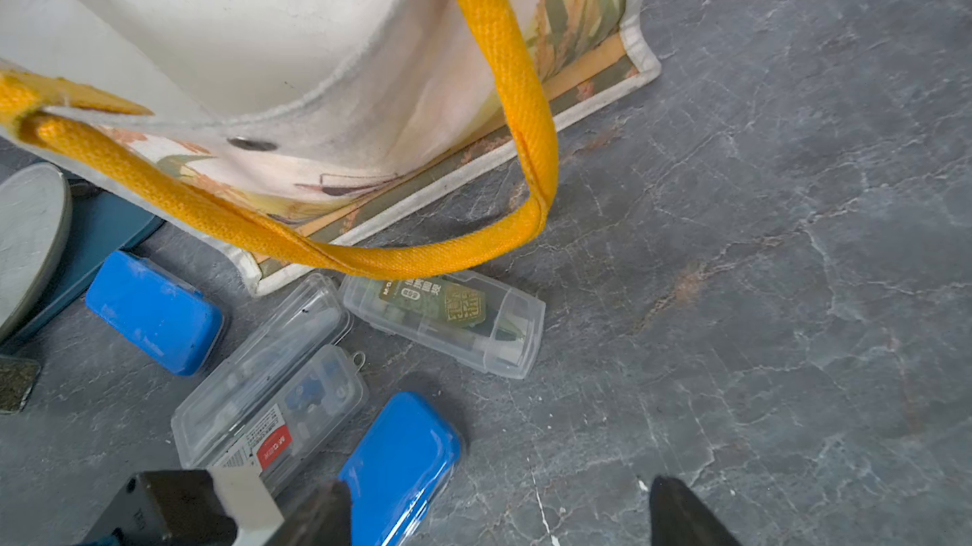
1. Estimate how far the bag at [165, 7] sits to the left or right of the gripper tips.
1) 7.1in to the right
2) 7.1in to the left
2
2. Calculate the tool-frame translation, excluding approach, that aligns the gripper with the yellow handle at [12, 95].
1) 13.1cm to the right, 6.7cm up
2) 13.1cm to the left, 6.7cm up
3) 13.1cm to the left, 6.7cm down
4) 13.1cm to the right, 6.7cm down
2
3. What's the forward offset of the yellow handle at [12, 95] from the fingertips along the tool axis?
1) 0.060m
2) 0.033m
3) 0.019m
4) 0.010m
1
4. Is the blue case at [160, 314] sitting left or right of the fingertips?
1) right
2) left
2
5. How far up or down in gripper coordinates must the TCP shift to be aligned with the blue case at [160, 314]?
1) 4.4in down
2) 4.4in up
1
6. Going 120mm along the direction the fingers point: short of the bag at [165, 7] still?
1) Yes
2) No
1
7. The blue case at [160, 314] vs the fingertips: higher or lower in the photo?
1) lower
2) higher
2
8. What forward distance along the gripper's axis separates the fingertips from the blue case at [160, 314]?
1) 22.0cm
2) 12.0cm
1
